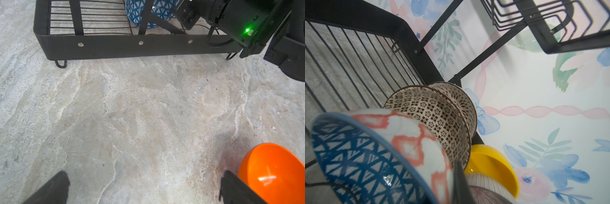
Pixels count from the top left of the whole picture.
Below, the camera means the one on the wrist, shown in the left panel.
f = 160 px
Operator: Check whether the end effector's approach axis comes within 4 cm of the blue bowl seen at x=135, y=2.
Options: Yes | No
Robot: No
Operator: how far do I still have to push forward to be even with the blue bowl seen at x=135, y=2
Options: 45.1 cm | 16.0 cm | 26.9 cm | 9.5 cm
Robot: 26.9 cm
